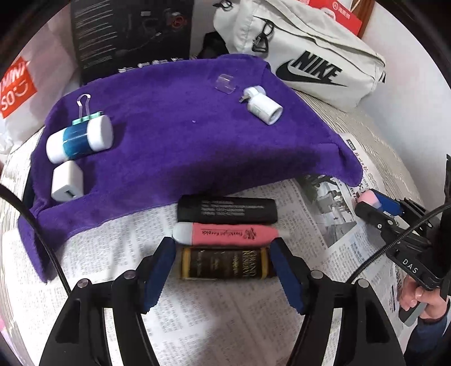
> From this photo, how wide is the white cap? In cm, please.
Approximately 1.4 cm.
> distance from the white cap at (183, 233) to the purple terry towel at (174, 146)? In cm, please.
Approximately 8.6 cm.
> Depth-wise, the purple terry towel or the white cap: which comes first?
The white cap.
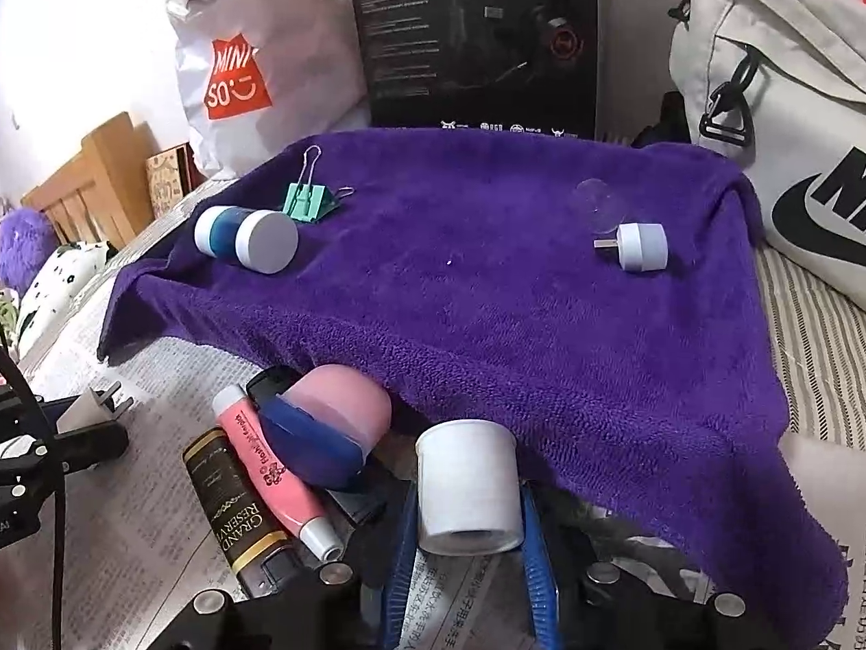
> From this photo, how wide is the small white jar? In cm, please.
Approximately 2.7 cm.
> distance from the small white jar at (469, 489) to the dark bottle at (238, 513)? In cm, please.
Approximately 8.0 cm.
> Depth-wise, the small white plug or the pink tube: which comes first?
The pink tube.
